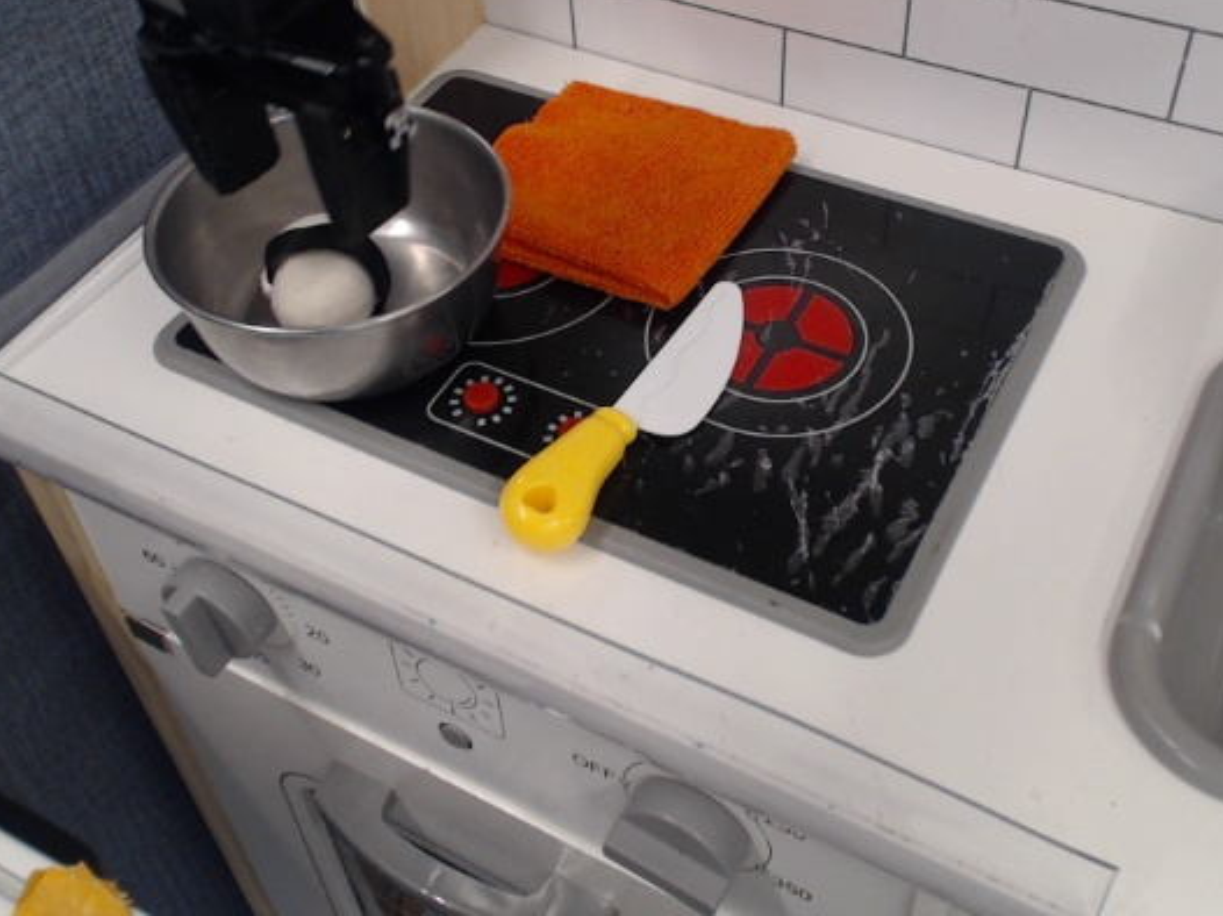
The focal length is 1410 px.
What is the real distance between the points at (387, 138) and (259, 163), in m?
0.09
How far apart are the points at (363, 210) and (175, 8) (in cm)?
7.6
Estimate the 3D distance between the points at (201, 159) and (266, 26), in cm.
6.7
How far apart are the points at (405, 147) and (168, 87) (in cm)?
7.3
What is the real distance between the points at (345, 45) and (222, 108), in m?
0.08
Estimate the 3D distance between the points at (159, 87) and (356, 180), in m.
0.07
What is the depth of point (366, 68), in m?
0.37
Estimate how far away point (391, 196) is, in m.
0.42
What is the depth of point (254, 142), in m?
0.45
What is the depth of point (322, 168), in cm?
39.4
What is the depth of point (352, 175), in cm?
39.2
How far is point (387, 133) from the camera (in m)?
0.38
